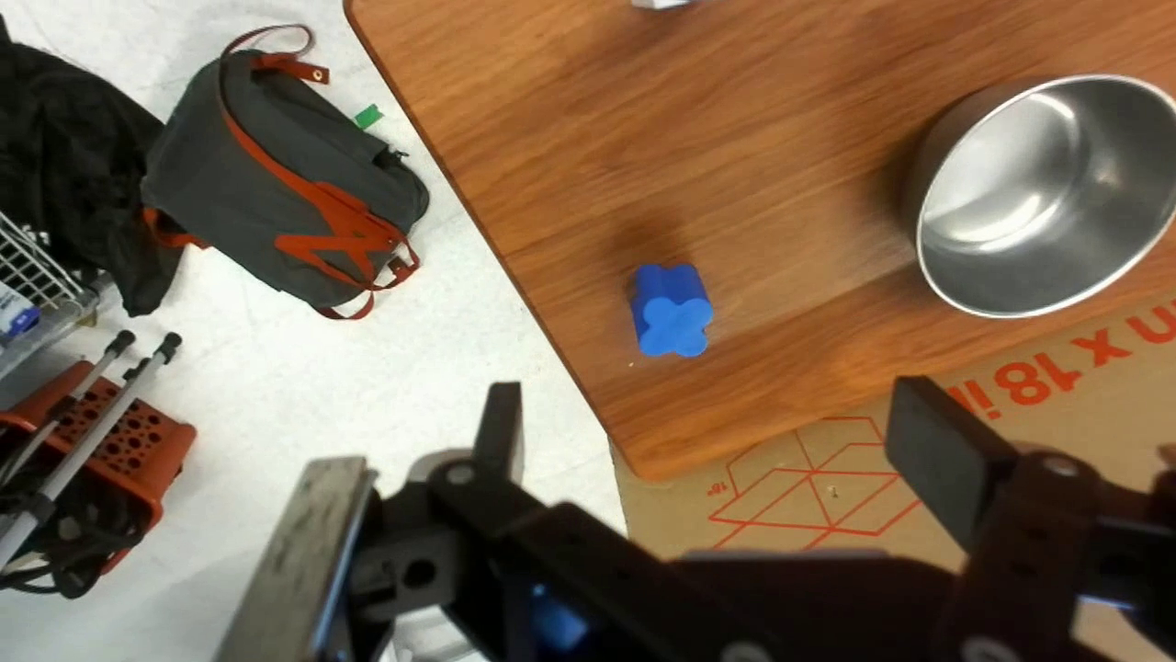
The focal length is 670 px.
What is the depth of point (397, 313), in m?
1.198
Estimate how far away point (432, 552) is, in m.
0.113
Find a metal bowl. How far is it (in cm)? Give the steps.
Position in the image: (1047, 197)
Edges: (1045, 82), (1045, 313)
Apparent size = 313 - 82 = 231 px
Physical size ≈ 11.2 cm
Distance = focal length × physical size / apparent size = 670 × 11.2 / 231 = 32.5 cm
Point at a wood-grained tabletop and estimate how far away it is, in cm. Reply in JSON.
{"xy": [808, 137], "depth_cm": 34.2}
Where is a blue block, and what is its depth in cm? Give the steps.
Position in the image: (673, 313)
Edges: (672, 267), (672, 353)
Apparent size = 353 - 267 = 86 px
Physical size ≈ 4.7 cm
Distance = focal length × physical size / apparent size = 670 × 4.7 / 86 = 36.6 cm
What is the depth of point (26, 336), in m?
0.992
